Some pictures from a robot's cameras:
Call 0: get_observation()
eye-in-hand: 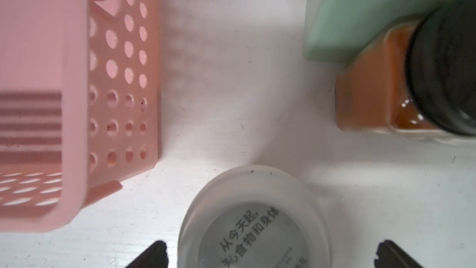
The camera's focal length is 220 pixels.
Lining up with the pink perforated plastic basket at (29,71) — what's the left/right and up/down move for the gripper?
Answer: It needs 19.0 cm left and 5.0 cm up.
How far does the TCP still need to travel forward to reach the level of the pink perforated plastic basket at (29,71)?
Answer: 10.4 cm ahead.
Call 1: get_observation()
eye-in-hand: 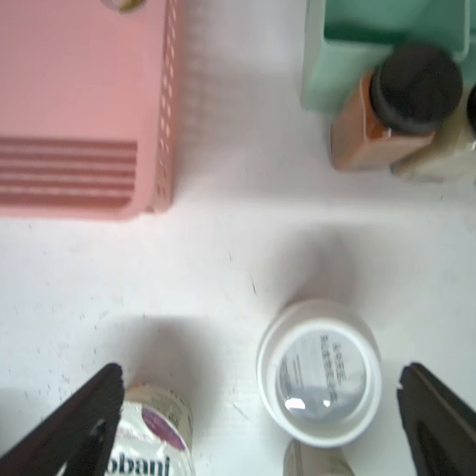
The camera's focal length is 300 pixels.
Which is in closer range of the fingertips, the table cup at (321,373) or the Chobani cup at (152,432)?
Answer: The table cup, it's closer.
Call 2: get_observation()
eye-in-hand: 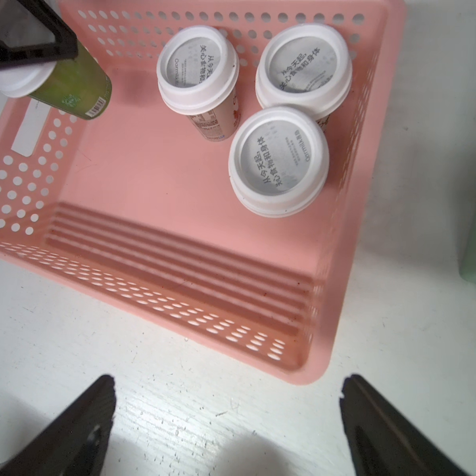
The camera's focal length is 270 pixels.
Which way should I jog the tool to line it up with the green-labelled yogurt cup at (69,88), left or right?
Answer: From what I can see, left.
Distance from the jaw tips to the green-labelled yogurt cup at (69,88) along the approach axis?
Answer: 17.7 cm from the fingertips.
